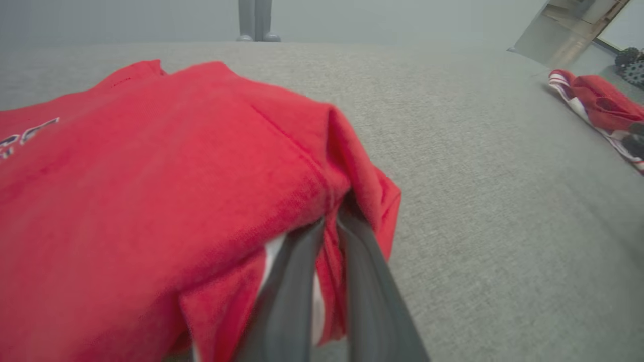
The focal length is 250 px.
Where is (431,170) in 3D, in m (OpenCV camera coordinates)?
(0.078, -0.002, 0.172)

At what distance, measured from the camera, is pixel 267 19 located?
0.54 metres

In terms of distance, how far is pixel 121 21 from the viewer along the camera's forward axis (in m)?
0.43

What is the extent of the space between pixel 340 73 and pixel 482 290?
208 mm

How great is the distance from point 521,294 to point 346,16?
2.160 feet

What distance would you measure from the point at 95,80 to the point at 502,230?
0.30 m

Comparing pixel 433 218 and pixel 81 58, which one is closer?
pixel 433 218

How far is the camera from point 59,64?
180mm

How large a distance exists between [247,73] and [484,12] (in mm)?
892

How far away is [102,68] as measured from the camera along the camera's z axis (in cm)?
18.5

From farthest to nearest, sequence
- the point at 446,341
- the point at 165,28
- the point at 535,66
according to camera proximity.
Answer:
the point at 165,28 → the point at 535,66 → the point at 446,341

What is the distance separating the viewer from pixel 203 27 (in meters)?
0.49

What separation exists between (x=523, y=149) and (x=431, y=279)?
0.17 metres

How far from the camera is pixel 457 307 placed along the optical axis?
118 millimetres

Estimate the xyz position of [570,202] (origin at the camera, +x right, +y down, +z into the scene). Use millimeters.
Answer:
(198, 23, 185)

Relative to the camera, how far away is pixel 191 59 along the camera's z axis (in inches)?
8.42

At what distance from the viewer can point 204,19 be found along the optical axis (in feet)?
1.58

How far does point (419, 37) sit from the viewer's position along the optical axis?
0.73 metres

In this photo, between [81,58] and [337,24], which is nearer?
[81,58]

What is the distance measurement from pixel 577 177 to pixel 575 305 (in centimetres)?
13.4

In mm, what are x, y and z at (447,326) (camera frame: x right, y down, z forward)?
(60, 72, 112)

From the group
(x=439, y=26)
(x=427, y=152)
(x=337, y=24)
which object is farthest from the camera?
(x=439, y=26)

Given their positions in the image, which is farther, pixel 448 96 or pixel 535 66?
pixel 535 66
